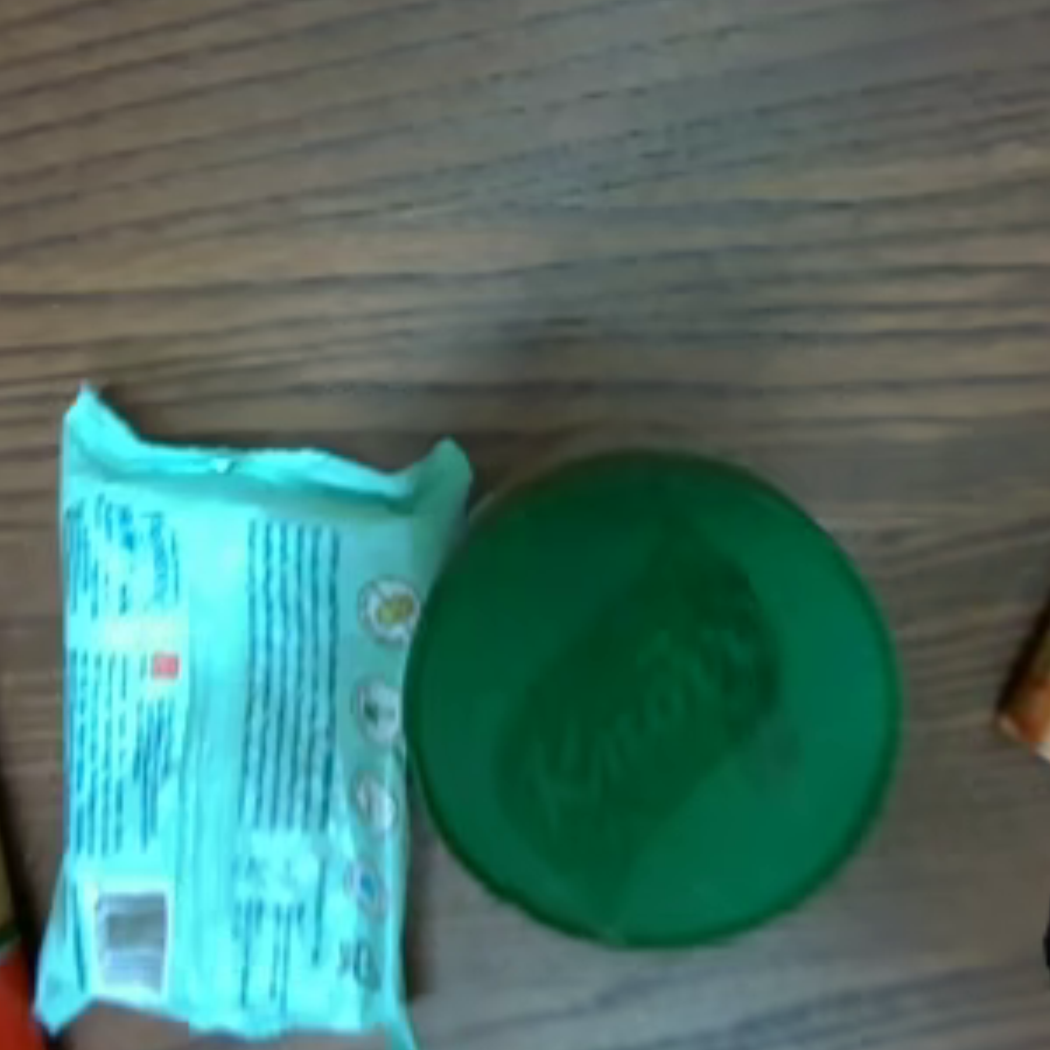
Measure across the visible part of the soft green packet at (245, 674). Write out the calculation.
True size ≈ 11.8 cm
Edges: (213, 1030), (266, 452)
Size in pixels = √((266 − 213)² + (1030 − 452)²) = 580 px
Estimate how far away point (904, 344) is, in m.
0.223
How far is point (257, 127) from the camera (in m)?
0.226
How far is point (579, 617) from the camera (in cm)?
13.4
